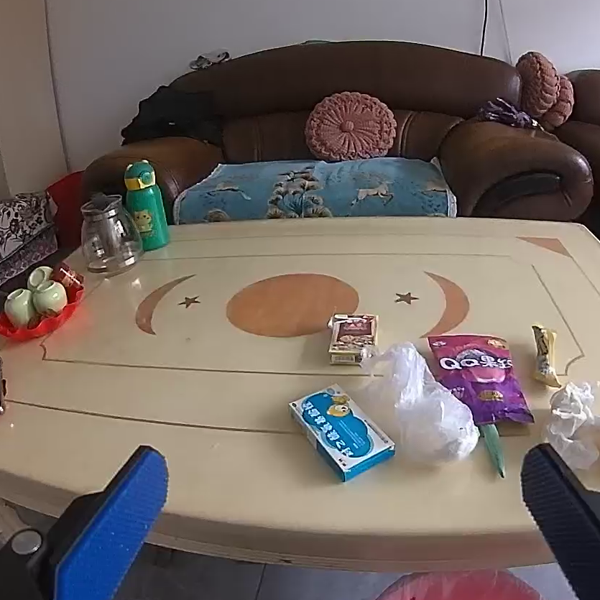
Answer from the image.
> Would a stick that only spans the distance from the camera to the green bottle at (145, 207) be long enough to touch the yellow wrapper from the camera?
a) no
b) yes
b)
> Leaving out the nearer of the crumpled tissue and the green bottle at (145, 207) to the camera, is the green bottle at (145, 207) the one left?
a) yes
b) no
a)
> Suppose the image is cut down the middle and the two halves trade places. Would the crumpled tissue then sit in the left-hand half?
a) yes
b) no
a)
